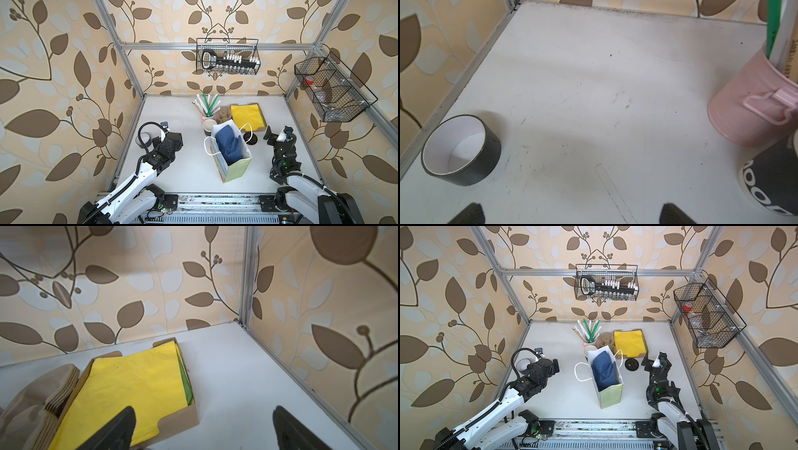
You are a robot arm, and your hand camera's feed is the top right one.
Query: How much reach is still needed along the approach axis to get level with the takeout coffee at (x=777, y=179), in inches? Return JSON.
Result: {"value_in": 3.1}
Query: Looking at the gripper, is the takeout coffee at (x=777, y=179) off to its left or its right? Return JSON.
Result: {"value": "right"}
